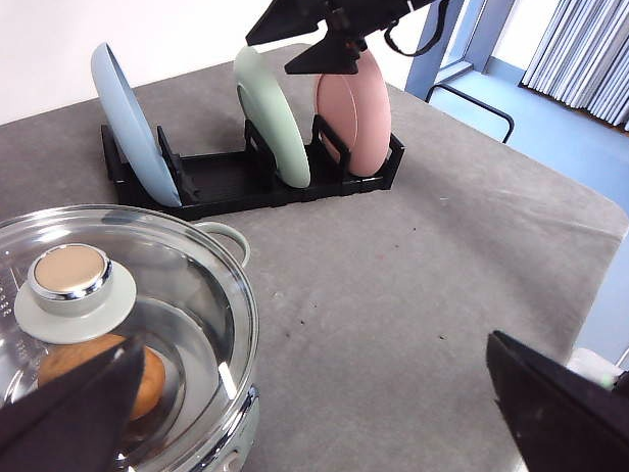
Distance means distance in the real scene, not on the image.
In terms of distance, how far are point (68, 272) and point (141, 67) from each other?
0.655m

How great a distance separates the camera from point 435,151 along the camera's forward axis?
34.03 inches

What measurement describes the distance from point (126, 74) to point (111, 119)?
393mm

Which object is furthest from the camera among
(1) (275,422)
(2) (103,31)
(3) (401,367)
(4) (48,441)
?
(2) (103,31)

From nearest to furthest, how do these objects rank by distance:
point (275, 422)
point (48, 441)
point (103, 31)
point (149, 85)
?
point (48, 441) → point (275, 422) → point (103, 31) → point (149, 85)

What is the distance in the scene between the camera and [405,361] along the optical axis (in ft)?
1.682

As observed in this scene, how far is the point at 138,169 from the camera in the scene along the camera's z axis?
0.505 m

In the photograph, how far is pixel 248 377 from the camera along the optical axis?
0.319 m

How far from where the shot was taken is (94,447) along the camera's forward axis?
95mm

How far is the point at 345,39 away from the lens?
0.508 metres

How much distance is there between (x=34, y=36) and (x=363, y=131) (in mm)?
484

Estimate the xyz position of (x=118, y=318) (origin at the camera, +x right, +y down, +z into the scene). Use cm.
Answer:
(-12.4, 5.2, 29.7)

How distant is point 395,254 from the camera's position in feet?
2.090

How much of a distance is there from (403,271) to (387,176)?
0.594ft

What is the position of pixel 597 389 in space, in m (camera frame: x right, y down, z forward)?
(0.057, 0.031, 0.093)

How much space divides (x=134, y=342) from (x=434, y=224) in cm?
62.8

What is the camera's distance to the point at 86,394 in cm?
9.6

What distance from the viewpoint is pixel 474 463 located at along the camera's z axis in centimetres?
44.2

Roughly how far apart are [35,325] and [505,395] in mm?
275

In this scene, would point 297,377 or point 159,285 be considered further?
point 297,377

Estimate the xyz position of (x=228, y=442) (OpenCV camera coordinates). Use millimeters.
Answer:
(-56, 135, 306)

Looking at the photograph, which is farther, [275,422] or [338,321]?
[338,321]

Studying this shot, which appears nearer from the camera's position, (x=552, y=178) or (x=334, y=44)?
(x=334, y=44)
